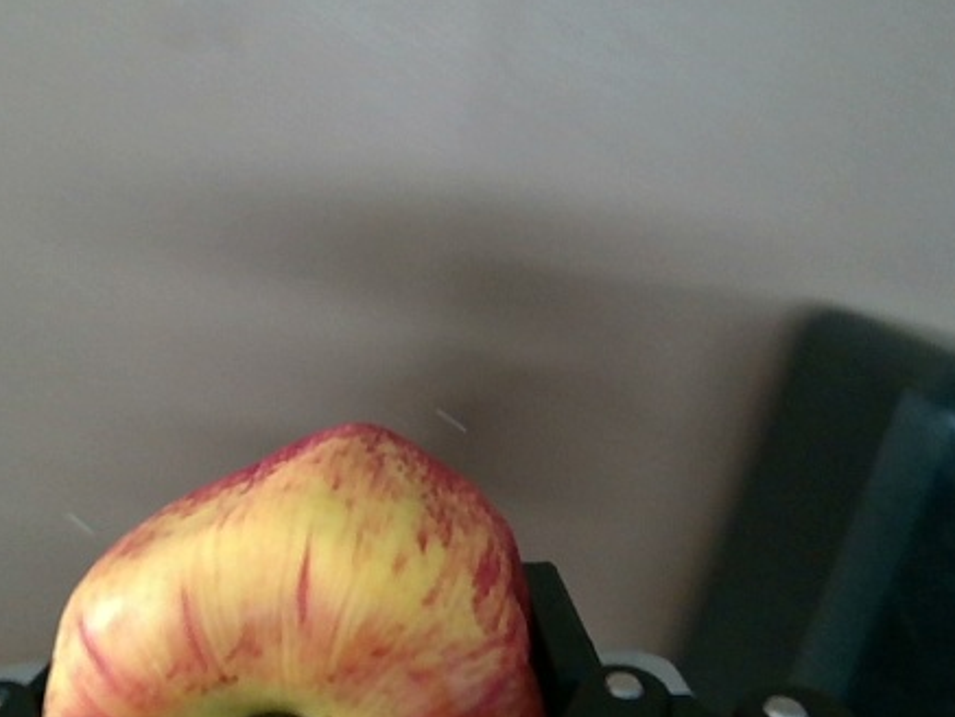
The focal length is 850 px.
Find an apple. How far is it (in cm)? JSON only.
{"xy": [309, 630], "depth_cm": 10.2}
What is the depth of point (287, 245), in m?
0.28
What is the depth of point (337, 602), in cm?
10.3
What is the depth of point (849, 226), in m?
0.27
